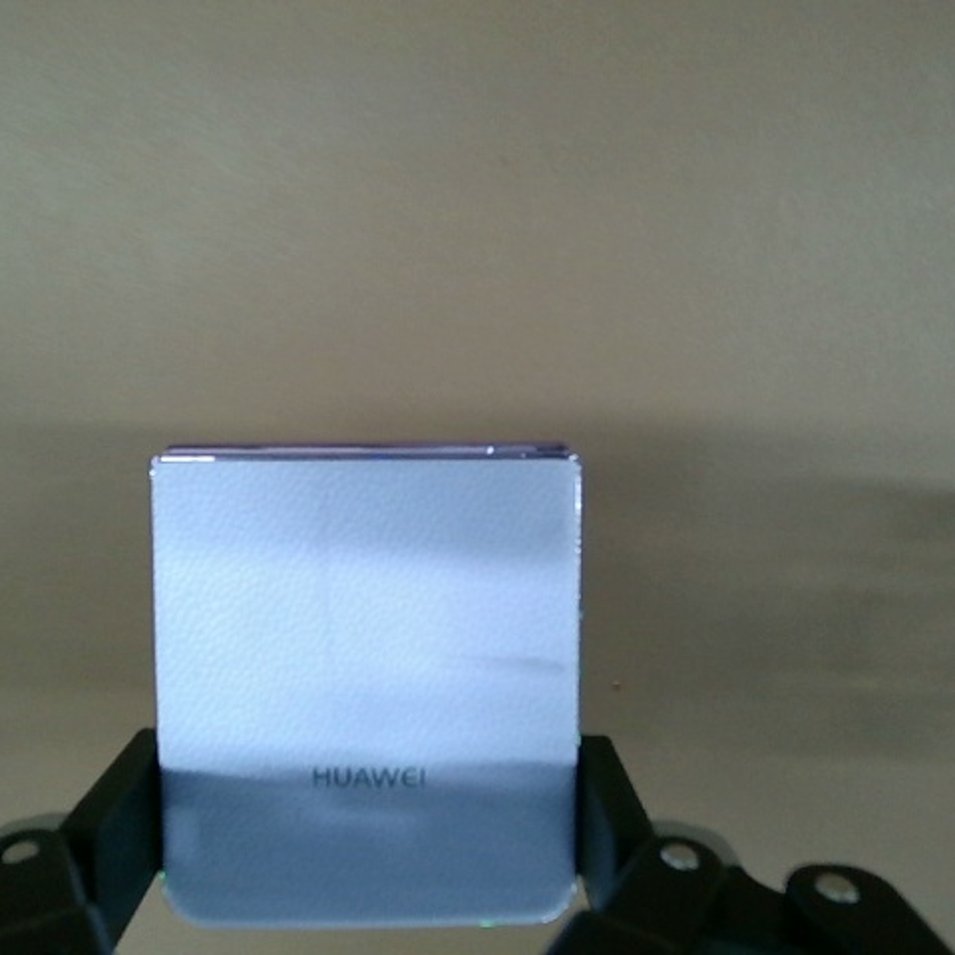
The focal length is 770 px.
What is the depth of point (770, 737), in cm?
28.0
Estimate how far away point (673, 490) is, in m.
0.26
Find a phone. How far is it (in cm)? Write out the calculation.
Location: (369, 611)
Opposite edges: (157, 687), (577, 684)
Size in pixels = sqrt((577 - 157)**2 + (687 - 684)**2) = 420 px
Actual size ~ 7.2 cm
Distance = focal length * actual size / size in pixels = 770 * 7.2 / 420 = 13.2 cm
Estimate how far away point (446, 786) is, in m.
0.13
